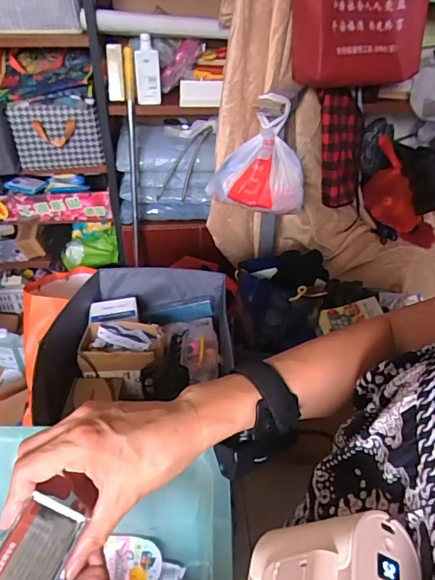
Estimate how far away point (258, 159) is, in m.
1.20
